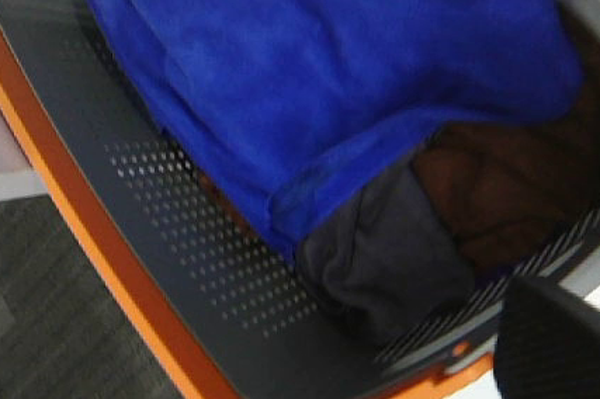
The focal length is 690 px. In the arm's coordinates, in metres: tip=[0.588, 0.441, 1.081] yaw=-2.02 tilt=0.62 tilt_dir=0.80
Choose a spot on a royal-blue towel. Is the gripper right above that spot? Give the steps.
Royal-blue towel: at (325, 24)
Going straight down, the gripper lands at: (539, 125)
Gap right in the image ≈ -0.114 m
Gap up in the image ≈ 0.053 m
Image right, in the arm's axes = (cos(yaw), sin(yaw)) = (cos(-2.02), sin(-2.02)) = (-0.434, -0.901)
Image up, in the arm's axes = (-sin(yaw), cos(yaw)) = (0.901, -0.434)
Move = gap right × image right + gap up × image up = -0.114 × (-0.434, -0.901) + 0.053 × (0.901, -0.434) = (0.097, 0.080) m
Goal = tip + move = (0.588, 0.441) + (0.097, 0.080) = (0.685, 0.521) m
Length of the move = √(0.097² + 0.080²) = 0.126 m
Lined up (within 0.02 m)? 0.126 ≥ 0.02, so no
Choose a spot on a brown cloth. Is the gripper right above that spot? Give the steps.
Brown cloth: at (523, 176)
Going straight down, the gripper lands at: (539, 125)
Gap right in the image ≈ -0.004 m
Gap up in the image ≈ -0.026 m
Image right, in the arm's axes = (cos(yaw), sin(yaw)) = (cos(-2.02), sin(-2.02)) = (-0.434, -0.901)
Image up, in the arm's axes = (-sin(yaw), cos(yaw)) = (0.901, -0.434)
Move = gap right × image right + gap up × image up = -0.004 × (-0.434, -0.901) + (-0.026) × (0.901, -0.434) = (-0.022, 0.015) m
Goal = tip + move = (0.588, 0.441) + (-0.022, 0.015) = (0.566, 0.456) m
Length of the move = √((-0.022)² + 0.015²) = 0.027 m
Lined up (within 0.02 m)? 0.027 ≥ 0.02, so no
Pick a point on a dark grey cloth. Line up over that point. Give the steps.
Dark grey cloth: at (382, 263)
Going straight down, the gripper lands at: (539, 125)
Gap right in the image ≈ -0.068 m
Gap up in the image ≈ -0.082 m
Image right, in the arm's axes = (cos(yaw), sin(yaw)) = (cos(-2.02), sin(-2.02)) = (-0.434, -0.901)
Image up, in the arm's axes = (-sin(yaw), cos(yaw)) = (0.901, -0.434)
Move = gap right × image right + gap up × image up = -0.068 × (-0.434, -0.901) + (-0.082) × (0.901, -0.434) = (-0.044, 0.097) m
Goal = tip + move = (0.588, 0.441) + (-0.044, 0.097) = (0.544, 0.538) m
Length of the move = √((-0.044)² + 0.097²) = 0.107 m
Lined up already (within 0.02 m)? 0.107 ≥ 0.02, so no
